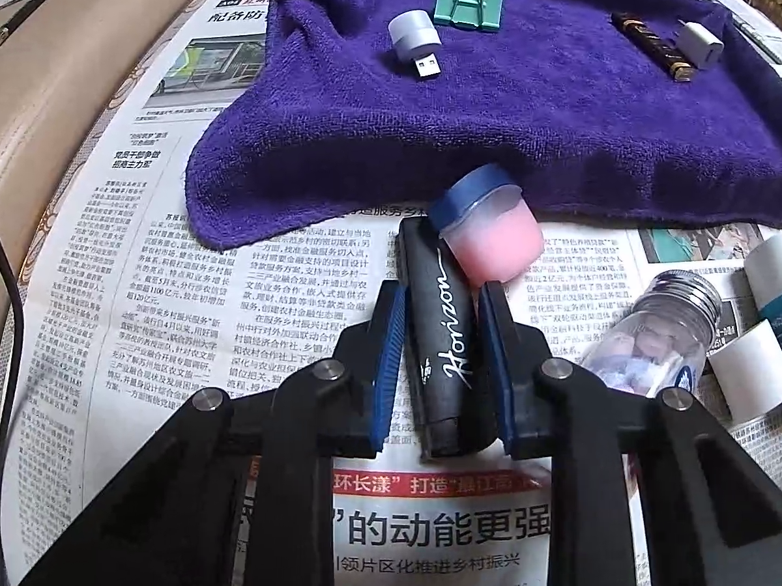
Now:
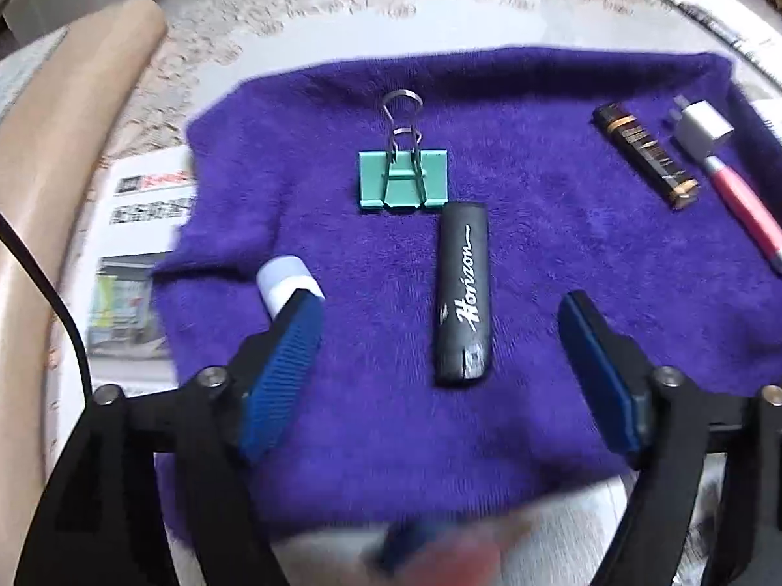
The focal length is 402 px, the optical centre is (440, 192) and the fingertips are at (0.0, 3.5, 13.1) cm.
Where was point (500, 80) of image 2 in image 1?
out of view
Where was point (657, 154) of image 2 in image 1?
[660, 43]
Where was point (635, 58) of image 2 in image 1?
out of view
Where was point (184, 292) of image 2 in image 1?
[302, 2]
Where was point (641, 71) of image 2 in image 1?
out of view
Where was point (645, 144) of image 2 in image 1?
[651, 36]
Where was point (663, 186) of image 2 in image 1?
[664, 62]
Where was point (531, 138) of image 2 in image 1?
[563, 17]
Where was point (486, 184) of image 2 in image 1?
[527, 30]
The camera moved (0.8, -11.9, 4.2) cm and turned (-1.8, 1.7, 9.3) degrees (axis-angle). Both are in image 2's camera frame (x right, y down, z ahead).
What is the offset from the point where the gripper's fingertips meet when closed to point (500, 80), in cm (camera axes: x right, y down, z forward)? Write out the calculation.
In image 1: out of view, so can't triangulate
Estimated depth: about 22.6 cm
Right of the camera: about 3.5 cm
Down from the camera: about -6.6 cm
Offset = (right, down, depth) - fingertips = (3.5, -6.6, 22.6) - (0.0, 3.5, 13.1) = (3.5, -10.1, 9.5) cm
Between the fingers? no
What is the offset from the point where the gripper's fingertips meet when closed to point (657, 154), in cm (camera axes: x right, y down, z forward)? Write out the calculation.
In image 1: (660, 43)
Lens distortion: too large to triangulate
Estimated depth: about 20.7 cm
Right of the camera: about 12.5 cm
Down from the camera: about -2.2 cm
Offset = (right, down, depth) - fingertips = (12.5, -2.2, 20.7) - (0.0, 3.5, 13.1) = (12.5, -5.7, 7.6) cm
Between the fingers? no
